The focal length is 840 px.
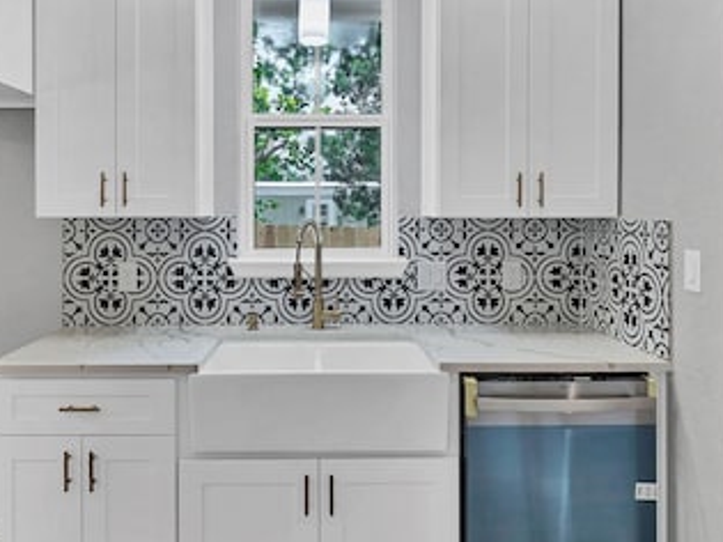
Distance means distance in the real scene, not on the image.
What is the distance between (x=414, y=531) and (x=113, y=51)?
6.32ft

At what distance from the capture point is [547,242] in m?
3.46

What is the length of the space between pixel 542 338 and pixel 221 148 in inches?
57.5

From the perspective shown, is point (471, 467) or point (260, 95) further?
point (260, 95)

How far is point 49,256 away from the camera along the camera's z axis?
11.0 feet

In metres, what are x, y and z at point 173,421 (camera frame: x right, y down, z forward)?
(-0.60, 0.48, 2.68)

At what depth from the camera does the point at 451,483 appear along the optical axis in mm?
2722

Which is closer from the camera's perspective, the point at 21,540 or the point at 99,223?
the point at 21,540

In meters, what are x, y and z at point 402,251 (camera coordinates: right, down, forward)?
(0.16, -0.08, 3.43)

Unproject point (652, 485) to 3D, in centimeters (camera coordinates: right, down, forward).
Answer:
(91, 67, 273)

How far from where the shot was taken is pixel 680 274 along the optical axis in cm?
263

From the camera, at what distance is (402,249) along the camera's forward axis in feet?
11.2

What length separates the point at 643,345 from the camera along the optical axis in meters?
2.91

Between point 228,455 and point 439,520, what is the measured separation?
70 cm

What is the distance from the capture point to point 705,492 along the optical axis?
2.51 m

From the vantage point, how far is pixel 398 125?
3.42 m

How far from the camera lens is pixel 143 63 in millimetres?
2926

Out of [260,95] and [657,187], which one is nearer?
[657,187]

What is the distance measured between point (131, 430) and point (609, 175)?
1.88 m

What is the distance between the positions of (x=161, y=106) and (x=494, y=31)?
1.23m

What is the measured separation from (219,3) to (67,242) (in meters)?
1.15
